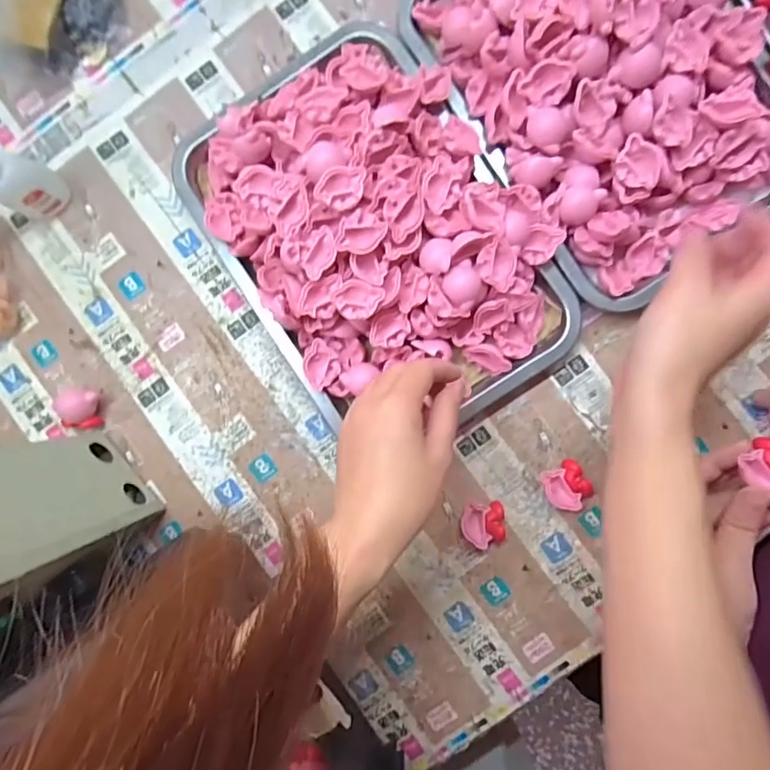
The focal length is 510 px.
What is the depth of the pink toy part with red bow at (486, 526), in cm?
39.6
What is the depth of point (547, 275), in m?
0.345
